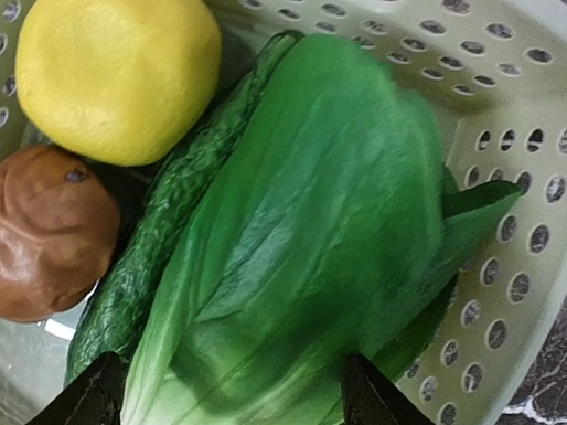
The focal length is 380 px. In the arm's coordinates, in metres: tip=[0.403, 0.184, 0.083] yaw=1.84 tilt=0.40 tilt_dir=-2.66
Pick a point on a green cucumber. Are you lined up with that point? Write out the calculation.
Green cucumber: pixel (113, 320)
Going straight down, the gripper lands at: (232, 374)
Offset right in the image ≈ -0.051 m
Offset up in the image ≈ -0.003 m
Image right, in the arm's axes = (cos(yaw), sin(yaw)) = (cos(1.84), sin(1.84)) = (-0.266, 0.964)
Image up, in the arm's axes = (-sin(yaw), cos(yaw)) = (-0.964, -0.266)
Move = offset right × image right + offset up × image up = -0.051 × (-0.266, 0.964) + (-0.003) × (-0.964, -0.266) = (0.016, -0.048) m
New position = tip + move = (0.403, 0.184) + (0.016, -0.048) = (0.419, 0.136) m
Distance to move = √(0.016² + (-0.048)²) = 0.051 m
Lined up (within 0.02 m)? 0.051 ≥ 0.02, so no
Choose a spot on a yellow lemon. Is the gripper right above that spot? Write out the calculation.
Yellow lemon: pixel (120, 49)
Going straight down, the gripper lands at: (232, 374)
Offset right in the image ≈ -0.034 m
Offset up in the image ≈ 0.091 m
Image right, in the arm's axes = (cos(yaw), sin(yaw)) = (cos(1.84), sin(1.84)) = (-0.266, 0.964)
Image up, in the arm's axes = (-sin(yaw), cos(yaw)) = (-0.964, -0.266)
Move = offset right × image right + offset up × image up = -0.034 × (-0.266, 0.964) + 0.091 × (-0.964, -0.266) = (-0.079, -0.057) m
New position = tip + move = (0.403, 0.184) + (-0.079, -0.057) = (0.324, 0.127) m
Distance to move = √((-0.079)² + (-0.057)²) = 0.097 m
Lined up (within 0.02 m)? 0.097 ≥ 0.02, so no
